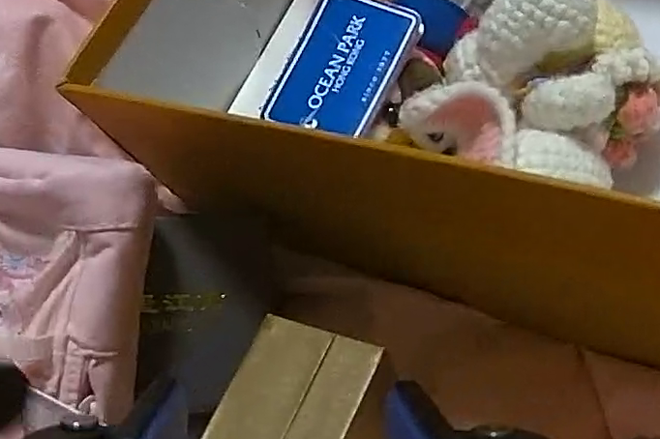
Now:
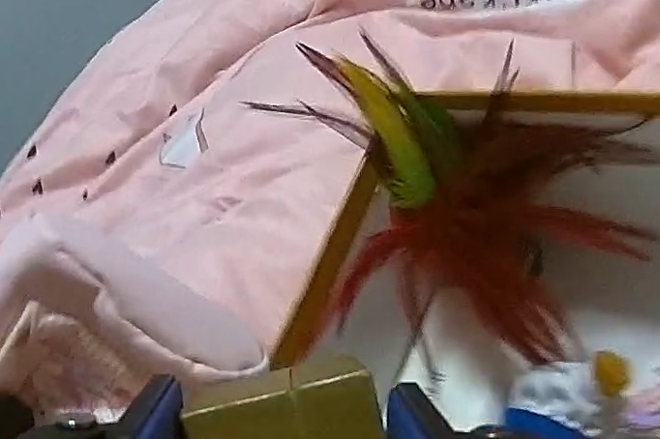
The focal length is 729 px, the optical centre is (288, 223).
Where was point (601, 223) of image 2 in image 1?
out of view
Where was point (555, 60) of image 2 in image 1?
out of view
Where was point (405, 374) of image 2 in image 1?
[290, 12]
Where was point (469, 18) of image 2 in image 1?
out of view
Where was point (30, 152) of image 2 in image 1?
out of view
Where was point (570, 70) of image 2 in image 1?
out of view
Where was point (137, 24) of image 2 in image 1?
out of view
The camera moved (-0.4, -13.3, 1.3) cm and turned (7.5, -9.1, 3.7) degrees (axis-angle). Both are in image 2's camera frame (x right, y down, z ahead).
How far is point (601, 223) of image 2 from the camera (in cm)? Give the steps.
Match in image 1: out of view, so can't triangulate
Depth by eye: about 26.8 cm
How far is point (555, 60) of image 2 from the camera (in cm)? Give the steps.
Match in image 1: out of view, so can't triangulate
Depth by eye: about 41.4 cm
